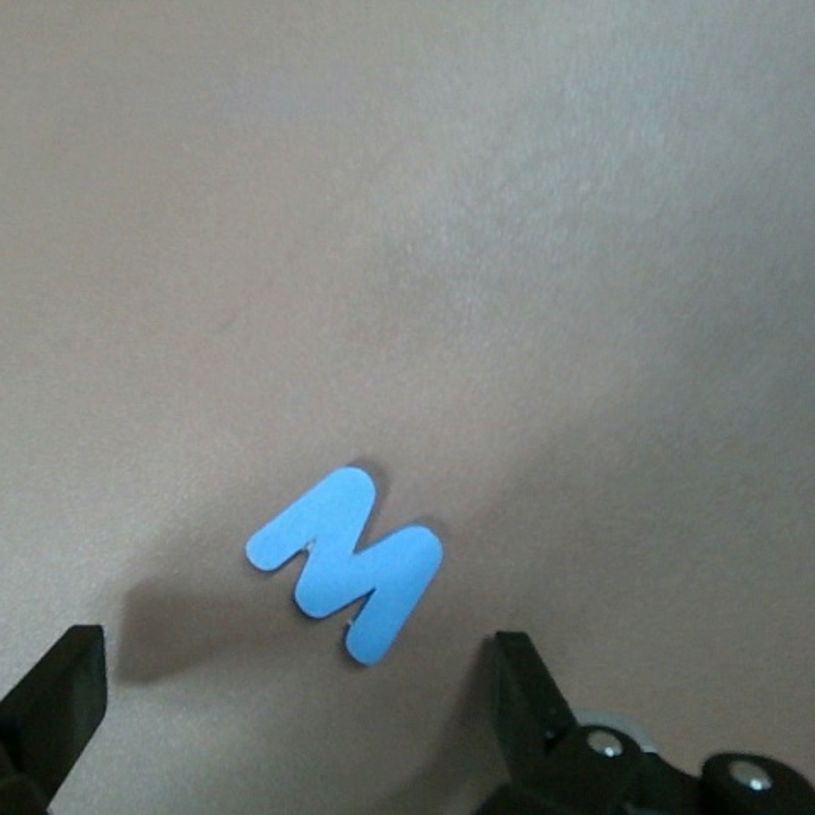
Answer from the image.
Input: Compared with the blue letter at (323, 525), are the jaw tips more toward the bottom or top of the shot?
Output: bottom
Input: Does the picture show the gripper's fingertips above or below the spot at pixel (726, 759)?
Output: above
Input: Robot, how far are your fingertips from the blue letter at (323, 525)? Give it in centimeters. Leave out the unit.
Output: 4.3
